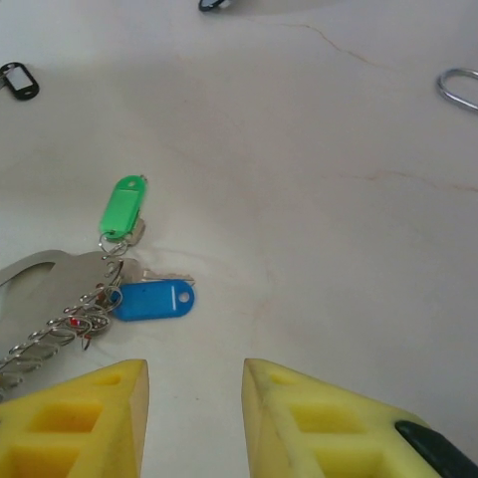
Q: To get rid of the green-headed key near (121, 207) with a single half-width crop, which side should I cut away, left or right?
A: Left.
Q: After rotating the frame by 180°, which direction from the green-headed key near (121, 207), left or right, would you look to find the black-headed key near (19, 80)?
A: Right.
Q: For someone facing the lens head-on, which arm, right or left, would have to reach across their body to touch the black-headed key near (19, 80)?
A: Left.
